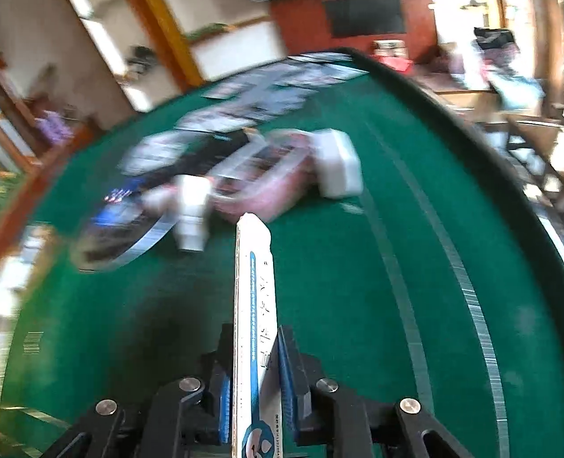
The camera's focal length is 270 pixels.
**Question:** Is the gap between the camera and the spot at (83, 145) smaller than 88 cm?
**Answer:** Nope

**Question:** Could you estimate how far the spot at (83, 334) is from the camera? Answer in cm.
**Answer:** Approx. 19.6 cm

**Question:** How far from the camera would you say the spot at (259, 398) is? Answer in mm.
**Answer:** Approx. 84 mm

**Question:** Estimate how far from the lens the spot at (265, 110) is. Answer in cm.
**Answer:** Approx. 36.9 cm

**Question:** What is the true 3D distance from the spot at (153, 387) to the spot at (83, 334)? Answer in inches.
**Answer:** Approx. 4.4 in

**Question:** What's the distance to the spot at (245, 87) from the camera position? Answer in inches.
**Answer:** Approx. 18.6 in

